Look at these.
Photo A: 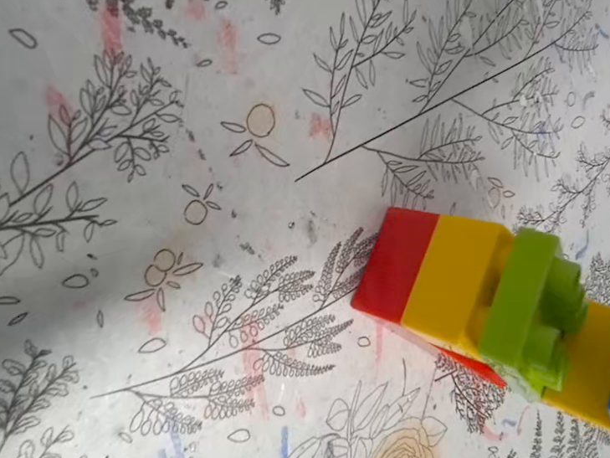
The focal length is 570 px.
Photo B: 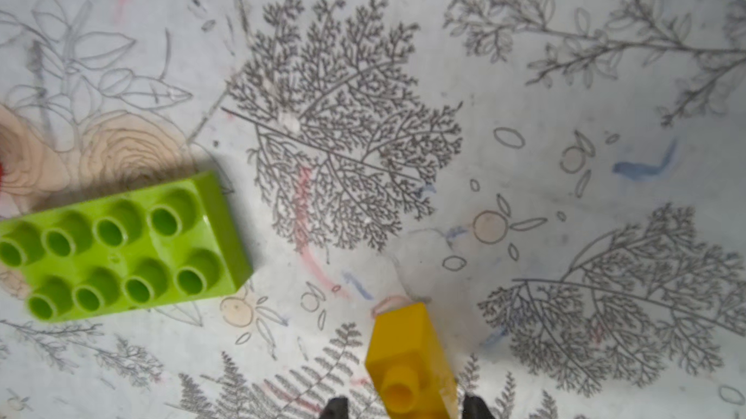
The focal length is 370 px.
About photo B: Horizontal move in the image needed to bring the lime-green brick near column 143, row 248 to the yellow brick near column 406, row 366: right.
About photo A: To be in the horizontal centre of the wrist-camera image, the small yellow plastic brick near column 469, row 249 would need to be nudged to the left.
